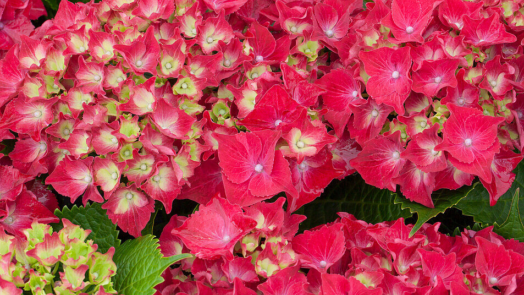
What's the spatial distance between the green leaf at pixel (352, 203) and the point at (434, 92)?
0.102m
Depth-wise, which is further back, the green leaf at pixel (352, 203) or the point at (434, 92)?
the green leaf at pixel (352, 203)
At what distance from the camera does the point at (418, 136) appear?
0.416m
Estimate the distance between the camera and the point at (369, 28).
0.451m
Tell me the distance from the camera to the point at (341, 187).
0.499m
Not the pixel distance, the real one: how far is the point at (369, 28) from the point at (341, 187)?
0.098m
